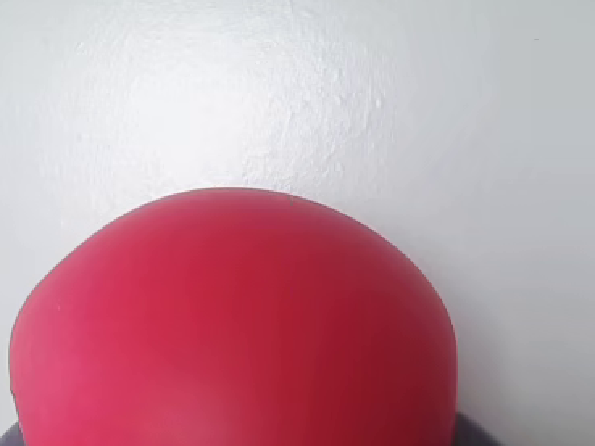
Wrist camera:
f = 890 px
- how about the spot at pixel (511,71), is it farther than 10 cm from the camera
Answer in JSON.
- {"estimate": true}
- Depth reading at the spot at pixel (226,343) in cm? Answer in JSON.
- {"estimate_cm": 9.8}
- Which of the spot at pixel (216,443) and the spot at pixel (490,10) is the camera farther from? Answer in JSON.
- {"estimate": "spot at pixel (490,10)"}
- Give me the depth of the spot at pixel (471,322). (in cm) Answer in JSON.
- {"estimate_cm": 15.4}
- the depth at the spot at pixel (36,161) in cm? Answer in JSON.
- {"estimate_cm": 15.8}
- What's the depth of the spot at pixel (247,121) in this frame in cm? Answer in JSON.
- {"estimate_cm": 15.7}
